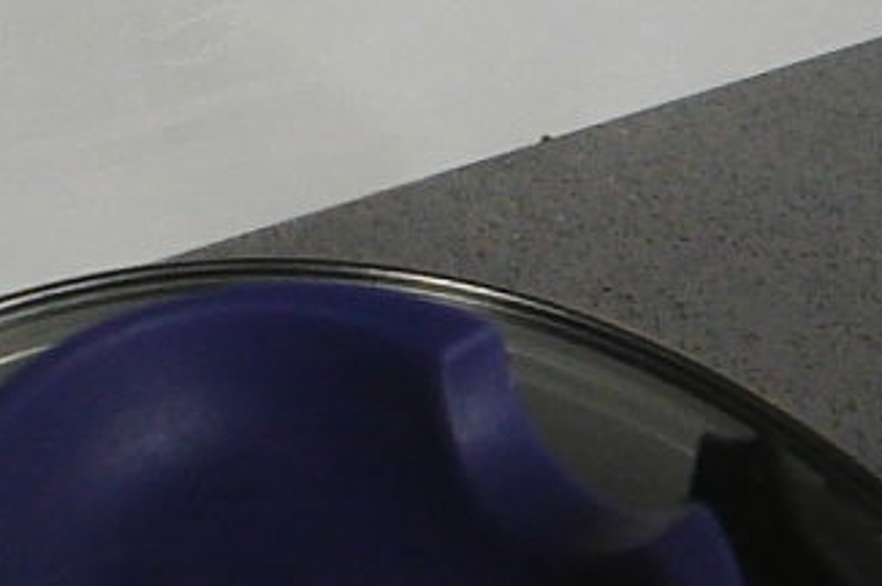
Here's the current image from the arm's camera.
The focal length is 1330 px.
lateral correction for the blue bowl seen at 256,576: 0.6 centimeters to the left
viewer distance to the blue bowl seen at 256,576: 9.5 centimeters
